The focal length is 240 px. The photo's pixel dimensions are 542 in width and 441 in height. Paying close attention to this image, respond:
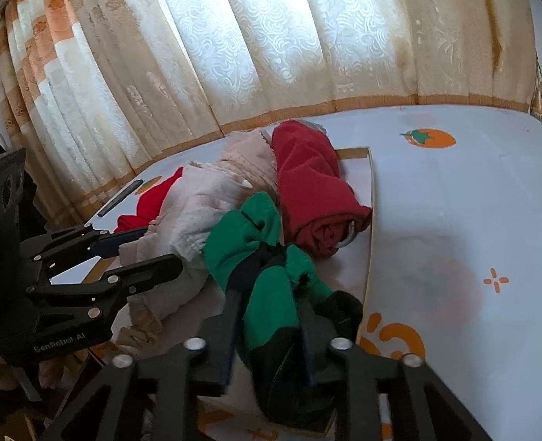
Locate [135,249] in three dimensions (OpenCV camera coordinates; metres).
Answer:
(-0.101, 0.021, 0.160)

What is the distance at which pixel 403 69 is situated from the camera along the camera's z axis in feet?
1.23

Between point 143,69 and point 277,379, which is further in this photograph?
point 143,69

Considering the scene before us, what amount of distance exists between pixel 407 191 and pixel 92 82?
3.130 ft

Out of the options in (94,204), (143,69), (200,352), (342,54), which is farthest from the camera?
(94,204)

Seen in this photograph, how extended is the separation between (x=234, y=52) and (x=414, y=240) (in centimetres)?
54.1

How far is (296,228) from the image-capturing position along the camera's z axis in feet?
0.56

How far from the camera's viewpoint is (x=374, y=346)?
118mm

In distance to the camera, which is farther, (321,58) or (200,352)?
(321,58)

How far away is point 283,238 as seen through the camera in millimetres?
180

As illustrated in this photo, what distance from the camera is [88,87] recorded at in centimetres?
58.3

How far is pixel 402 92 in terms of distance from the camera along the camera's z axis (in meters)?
0.41

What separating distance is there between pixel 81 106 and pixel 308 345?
1064 mm

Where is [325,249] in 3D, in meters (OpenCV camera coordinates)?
(0.041, 0.022, 0.179)

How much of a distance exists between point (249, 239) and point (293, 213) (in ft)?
0.14

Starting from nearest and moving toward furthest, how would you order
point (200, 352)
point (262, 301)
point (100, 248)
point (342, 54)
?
point (200, 352) < point (262, 301) < point (100, 248) < point (342, 54)

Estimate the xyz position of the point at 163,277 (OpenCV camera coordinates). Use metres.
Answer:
(-0.072, 0.037, 0.147)

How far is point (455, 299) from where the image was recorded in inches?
4.48

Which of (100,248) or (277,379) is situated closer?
(277,379)

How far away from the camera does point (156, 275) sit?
142mm

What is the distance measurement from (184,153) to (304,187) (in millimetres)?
579

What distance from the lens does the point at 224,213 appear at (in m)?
0.17

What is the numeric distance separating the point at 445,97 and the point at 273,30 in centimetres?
39.8
